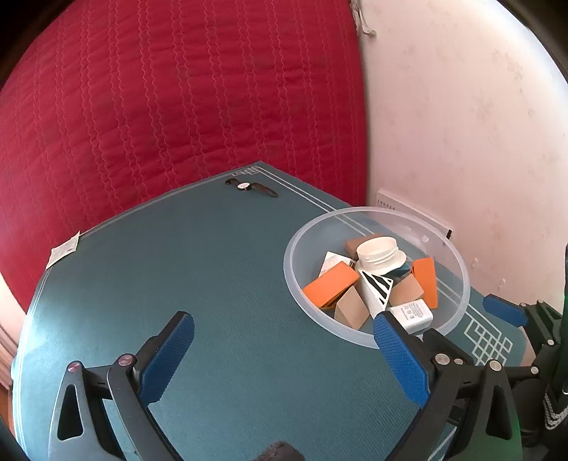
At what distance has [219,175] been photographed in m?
0.622

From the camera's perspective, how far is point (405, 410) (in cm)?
13.1

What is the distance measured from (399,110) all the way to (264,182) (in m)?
0.622

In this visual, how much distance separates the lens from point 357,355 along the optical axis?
0.605ft

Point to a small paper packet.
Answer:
[64,250]

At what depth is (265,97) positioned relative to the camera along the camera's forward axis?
1.860ft

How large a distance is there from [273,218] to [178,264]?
18.1cm

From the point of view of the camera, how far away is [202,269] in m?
0.301

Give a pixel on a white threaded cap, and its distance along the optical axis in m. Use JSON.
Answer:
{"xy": [380, 254], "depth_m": 0.233}

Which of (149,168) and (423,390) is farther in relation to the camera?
(149,168)

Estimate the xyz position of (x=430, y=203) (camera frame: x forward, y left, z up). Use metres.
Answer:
(0.697, -0.555, 0.177)

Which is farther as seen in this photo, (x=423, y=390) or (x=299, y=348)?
(x=299, y=348)

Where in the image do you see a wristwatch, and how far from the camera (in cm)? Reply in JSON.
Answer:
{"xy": [252, 185], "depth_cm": 49.1}

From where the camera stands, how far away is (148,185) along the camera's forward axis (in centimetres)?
54.1

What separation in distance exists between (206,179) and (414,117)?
29.90 inches

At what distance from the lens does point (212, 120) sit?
0.538 m

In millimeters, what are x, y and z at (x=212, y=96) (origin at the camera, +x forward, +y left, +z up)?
(497, 213, 444)

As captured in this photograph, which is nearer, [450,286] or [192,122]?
[450,286]

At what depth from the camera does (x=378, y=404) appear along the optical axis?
0.467ft

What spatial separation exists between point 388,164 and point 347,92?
1.162 ft

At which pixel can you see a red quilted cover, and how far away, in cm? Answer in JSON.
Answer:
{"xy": [178, 106], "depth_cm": 46.8}
